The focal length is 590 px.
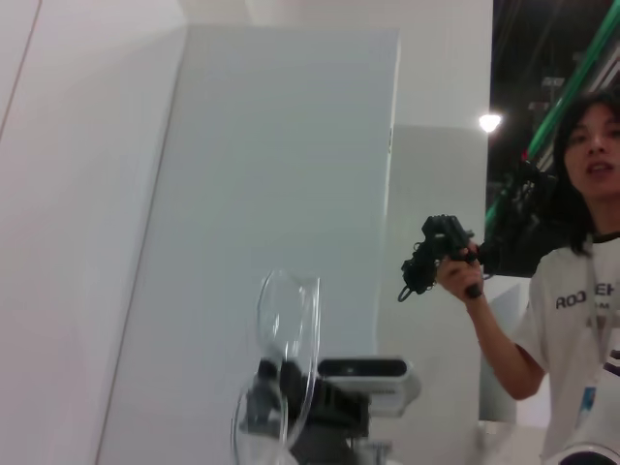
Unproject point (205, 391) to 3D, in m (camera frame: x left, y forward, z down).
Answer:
(0.145, 0.880, 0.233)

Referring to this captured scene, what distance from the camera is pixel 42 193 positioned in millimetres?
700

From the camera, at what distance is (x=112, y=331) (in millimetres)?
886

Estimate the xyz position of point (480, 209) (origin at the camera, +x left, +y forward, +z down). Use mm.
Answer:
(-632, 2112, -91)

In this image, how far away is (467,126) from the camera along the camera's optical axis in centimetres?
222.9

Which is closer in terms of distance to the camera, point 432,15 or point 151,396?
point 151,396

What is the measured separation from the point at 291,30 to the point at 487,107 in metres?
1.35

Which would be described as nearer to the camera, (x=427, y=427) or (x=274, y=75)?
(x=274, y=75)

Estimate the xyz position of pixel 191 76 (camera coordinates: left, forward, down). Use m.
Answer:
(0.203, 1.074, -0.289)

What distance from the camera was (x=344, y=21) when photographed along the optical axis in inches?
96.44

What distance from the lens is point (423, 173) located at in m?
2.20

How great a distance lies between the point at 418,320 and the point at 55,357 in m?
1.39

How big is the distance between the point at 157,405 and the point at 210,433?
91 millimetres

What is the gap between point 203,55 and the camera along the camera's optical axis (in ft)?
3.57

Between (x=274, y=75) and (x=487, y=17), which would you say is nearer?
(x=274, y=75)

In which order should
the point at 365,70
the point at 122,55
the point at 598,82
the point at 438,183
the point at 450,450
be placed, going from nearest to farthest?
1. the point at 122,55
2. the point at 365,70
3. the point at 450,450
4. the point at 438,183
5. the point at 598,82

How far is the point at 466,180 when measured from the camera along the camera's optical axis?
2.16 meters

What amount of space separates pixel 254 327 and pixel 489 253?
0.49m

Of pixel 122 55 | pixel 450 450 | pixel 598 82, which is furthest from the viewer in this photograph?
pixel 598 82

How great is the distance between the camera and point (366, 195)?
968 mm

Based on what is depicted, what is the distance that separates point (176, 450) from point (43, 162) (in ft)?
1.46

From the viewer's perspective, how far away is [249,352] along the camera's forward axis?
895mm

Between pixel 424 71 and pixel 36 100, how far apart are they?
1887mm
